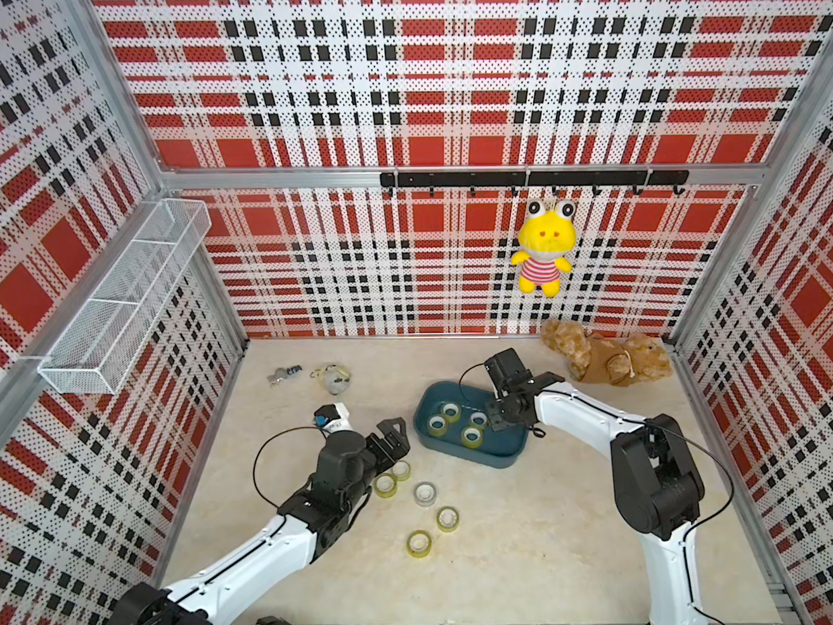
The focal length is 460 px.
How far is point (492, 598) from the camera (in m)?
0.833
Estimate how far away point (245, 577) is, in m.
0.497
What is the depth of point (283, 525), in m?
0.584
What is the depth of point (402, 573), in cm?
86.2
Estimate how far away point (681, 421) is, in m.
0.579
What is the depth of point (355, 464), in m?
0.654
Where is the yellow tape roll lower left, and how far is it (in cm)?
(418, 544), 89.0 cm
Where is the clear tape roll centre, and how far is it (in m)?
(425, 493), 0.953 m
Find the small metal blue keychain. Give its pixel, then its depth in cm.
(281, 374), 114.5 cm
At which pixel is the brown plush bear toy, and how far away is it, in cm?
(589, 359), 107.9 cm
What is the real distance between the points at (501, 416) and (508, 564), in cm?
28.0
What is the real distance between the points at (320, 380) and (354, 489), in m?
0.485
